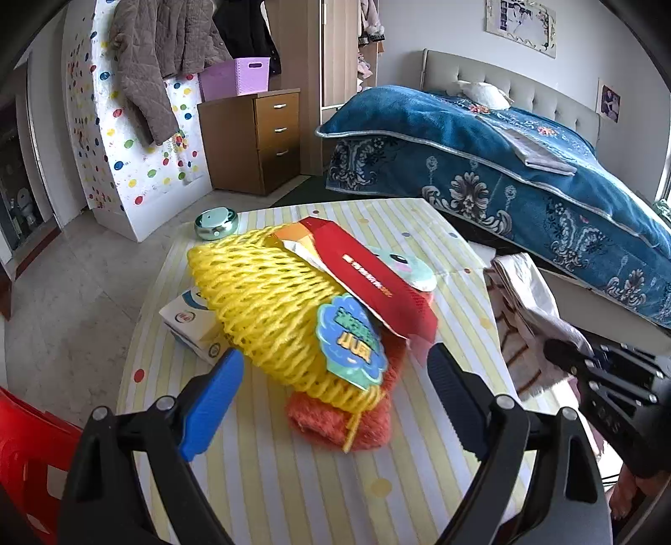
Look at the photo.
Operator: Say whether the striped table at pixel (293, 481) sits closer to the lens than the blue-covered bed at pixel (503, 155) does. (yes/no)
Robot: Yes.
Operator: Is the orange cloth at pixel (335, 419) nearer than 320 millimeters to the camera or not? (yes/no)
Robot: Yes.
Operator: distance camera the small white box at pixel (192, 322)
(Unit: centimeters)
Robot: 18.2 centimeters.
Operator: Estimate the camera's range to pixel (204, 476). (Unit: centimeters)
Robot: 12.9 centimeters.
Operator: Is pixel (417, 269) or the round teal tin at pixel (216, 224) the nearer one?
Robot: Pixel (417, 269).
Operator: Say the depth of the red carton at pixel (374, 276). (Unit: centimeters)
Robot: 21.6 centimeters.
